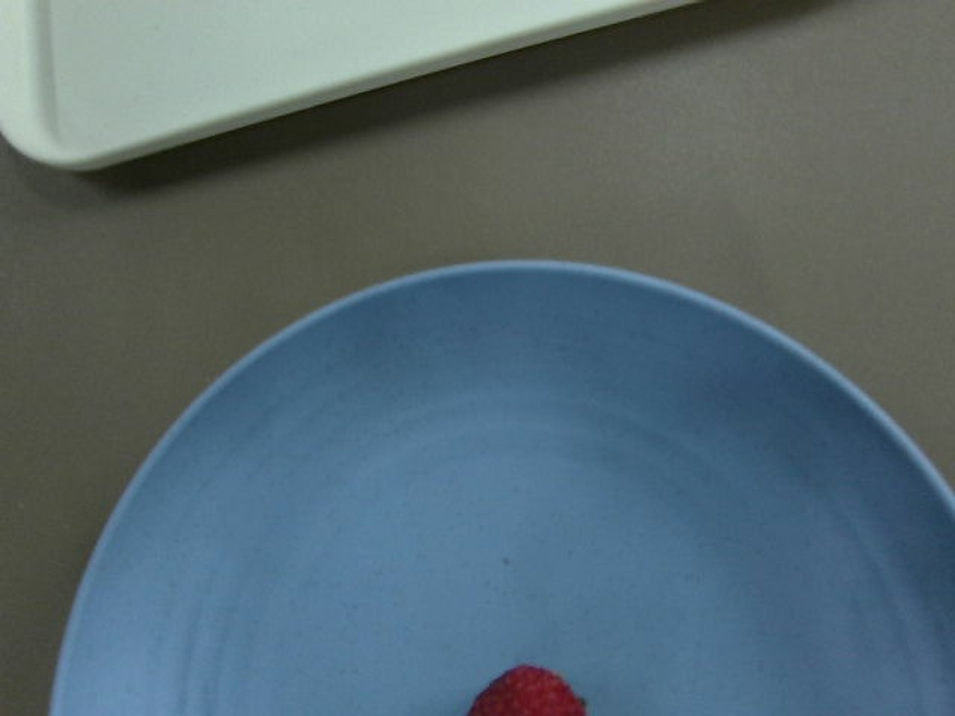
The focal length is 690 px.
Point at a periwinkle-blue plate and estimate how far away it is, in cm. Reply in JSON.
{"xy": [572, 469], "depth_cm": 18.6}
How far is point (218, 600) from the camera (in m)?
0.186
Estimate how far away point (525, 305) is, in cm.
17.8
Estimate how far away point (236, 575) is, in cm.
18.7
